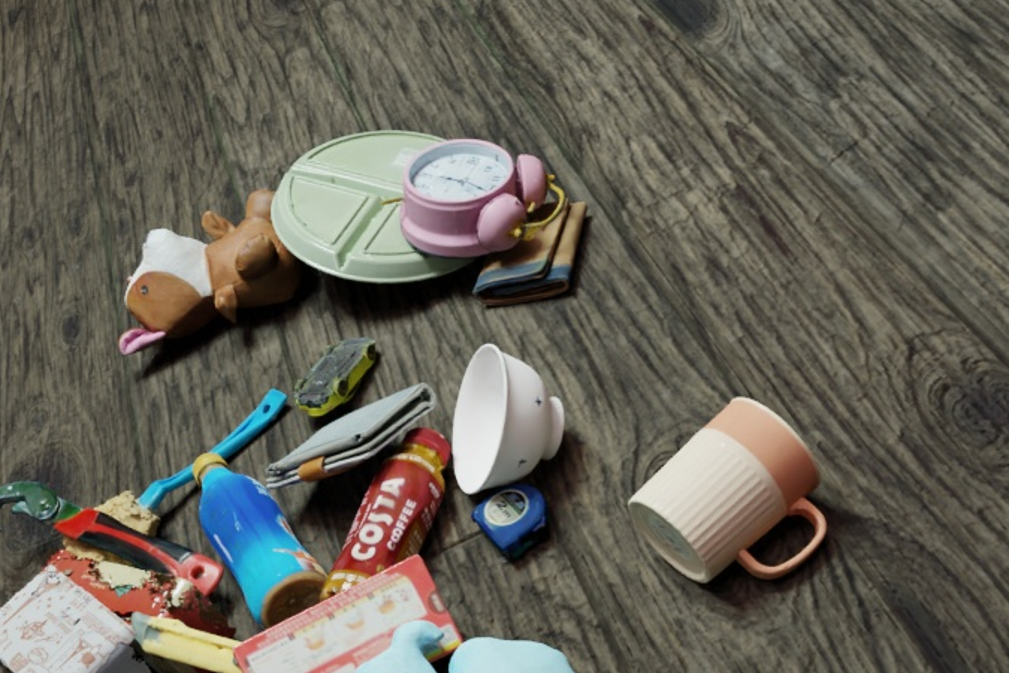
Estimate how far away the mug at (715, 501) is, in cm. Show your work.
Edge pixels: (800, 435), (670, 566)
Physical size ≈ 12.7 cm
Apparent size = √((800 − 670)² + (566 − 435)²) = 185 px
Focal length ≈ 1370 px
Distance from the camera = focal length × physical size / apparent size = 1370 × 12.7 / 185 = 94.0 cm
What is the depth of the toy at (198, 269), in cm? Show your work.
Edge pixels: (118, 340), (302, 270)
Physical size ≈ 19.9 cm
Apparent size = √((302 − 118)² + (340 − 270)²) = 197 px
Distance from the camera = focal length × physical size / apparent size = 1370 × 19.9 / 197 = 138.4 cm
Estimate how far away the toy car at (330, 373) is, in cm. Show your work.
Edge pixels: (370, 338), (304, 412)
Physical size ≈ 9.1 cm
Apparent size = √((370 − 304)² + (412 − 338)²) = 99 px
Distance from the camera = focal length × physical size / apparent size = 1370 × 9.1 / 99 = 125.9 cm
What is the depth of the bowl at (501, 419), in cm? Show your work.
Edge pixels: (492, 343), (492, 489)
Physical size ≈ 11.5 cm
Apparent size = 489 − 343 = 146 px
Distance from the camera = focal length × physical size / apparent size = 1370 × 11.5 / 146 = 107.9 cm
